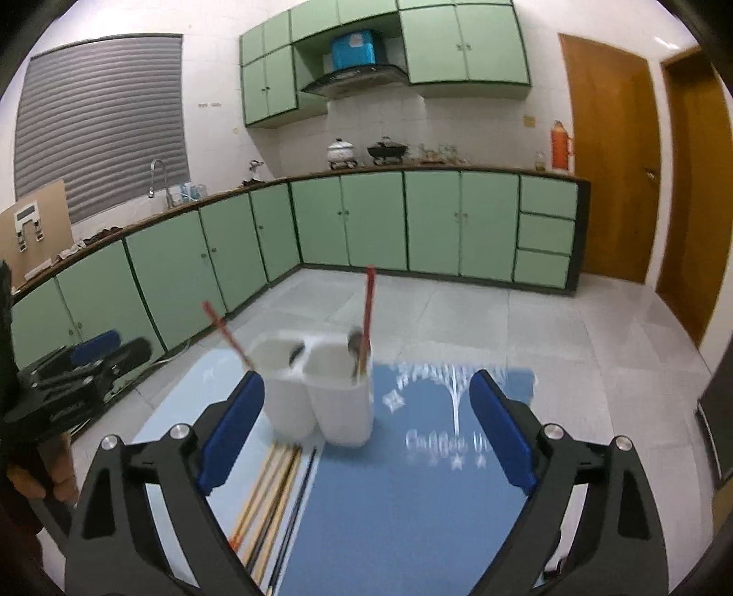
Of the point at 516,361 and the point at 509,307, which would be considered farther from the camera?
the point at 509,307

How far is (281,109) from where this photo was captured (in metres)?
1.846

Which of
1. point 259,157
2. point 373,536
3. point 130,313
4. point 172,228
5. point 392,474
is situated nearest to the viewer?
point 373,536

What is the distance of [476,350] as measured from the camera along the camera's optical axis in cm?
123.0

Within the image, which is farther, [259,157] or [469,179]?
[259,157]

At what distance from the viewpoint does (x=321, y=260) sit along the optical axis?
89.22 inches

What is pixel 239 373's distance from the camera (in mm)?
459

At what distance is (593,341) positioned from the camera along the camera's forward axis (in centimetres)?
112.7

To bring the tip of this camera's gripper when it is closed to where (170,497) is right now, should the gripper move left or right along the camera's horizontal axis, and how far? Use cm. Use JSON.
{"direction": "left", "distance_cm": 4.8}

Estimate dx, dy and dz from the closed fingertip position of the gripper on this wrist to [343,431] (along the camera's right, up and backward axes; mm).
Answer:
(-30, -120, -179)

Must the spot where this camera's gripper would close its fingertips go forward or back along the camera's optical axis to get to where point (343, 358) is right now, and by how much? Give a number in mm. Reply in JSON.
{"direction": "forward", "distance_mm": 193}

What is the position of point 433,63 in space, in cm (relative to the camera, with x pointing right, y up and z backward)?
(41.8, 149.9, -126.9)

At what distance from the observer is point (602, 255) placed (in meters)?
1.704

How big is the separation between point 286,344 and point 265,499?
20.0cm

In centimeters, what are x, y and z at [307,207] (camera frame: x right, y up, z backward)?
(-46.7, 71.9, -207.9)

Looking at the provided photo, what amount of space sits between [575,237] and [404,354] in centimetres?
126.7

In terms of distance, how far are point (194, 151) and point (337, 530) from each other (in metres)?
2.437

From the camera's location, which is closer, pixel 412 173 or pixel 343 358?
pixel 343 358

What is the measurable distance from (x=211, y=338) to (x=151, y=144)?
1.485 metres

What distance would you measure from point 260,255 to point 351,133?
1.331 metres

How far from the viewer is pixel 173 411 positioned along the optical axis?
370 millimetres

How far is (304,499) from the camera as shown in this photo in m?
0.257

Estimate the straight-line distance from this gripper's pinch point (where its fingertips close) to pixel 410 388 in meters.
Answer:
0.300

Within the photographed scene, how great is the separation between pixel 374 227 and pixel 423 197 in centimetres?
41.8

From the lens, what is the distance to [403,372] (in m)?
0.437

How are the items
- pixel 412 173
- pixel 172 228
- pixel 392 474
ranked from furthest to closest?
pixel 412 173 → pixel 172 228 → pixel 392 474

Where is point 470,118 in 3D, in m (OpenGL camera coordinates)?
(0.784, 1.386, -1.717)
